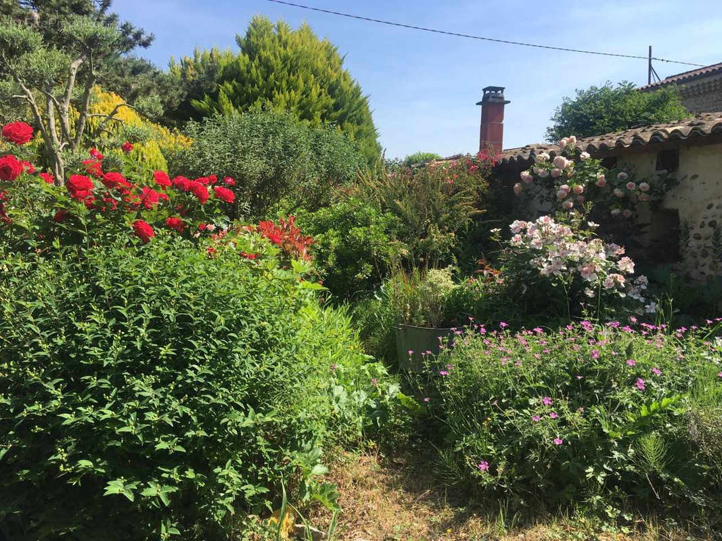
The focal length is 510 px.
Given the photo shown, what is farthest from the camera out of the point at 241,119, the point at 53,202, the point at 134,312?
the point at 241,119

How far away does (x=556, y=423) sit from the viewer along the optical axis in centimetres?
277

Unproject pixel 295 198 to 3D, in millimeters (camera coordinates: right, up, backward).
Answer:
(-1121, 1231, -8773)

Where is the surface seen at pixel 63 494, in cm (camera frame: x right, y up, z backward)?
(-127, -96, -220)

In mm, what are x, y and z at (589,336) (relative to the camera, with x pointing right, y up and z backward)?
(1665, -482, -3750)

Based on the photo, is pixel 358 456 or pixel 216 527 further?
pixel 358 456

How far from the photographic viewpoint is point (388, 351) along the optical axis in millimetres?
4875

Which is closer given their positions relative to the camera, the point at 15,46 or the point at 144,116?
the point at 15,46

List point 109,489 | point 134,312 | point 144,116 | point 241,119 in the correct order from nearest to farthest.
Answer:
point 109,489, point 134,312, point 241,119, point 144,116

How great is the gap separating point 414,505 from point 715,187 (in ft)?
18.0

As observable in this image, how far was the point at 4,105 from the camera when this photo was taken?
24.1ft

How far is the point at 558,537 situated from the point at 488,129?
22.7 meters

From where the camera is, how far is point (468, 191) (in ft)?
25.3

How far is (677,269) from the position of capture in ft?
21.0

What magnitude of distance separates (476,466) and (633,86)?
640 inches

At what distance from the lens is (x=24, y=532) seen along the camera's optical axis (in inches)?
85.7

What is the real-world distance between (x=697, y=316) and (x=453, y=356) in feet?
10.9

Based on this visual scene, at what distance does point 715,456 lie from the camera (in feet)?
8.50

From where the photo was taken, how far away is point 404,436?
3471mm

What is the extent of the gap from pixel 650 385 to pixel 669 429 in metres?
0.33

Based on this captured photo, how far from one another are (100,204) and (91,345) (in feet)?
4.02

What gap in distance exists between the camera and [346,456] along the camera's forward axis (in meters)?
3.15
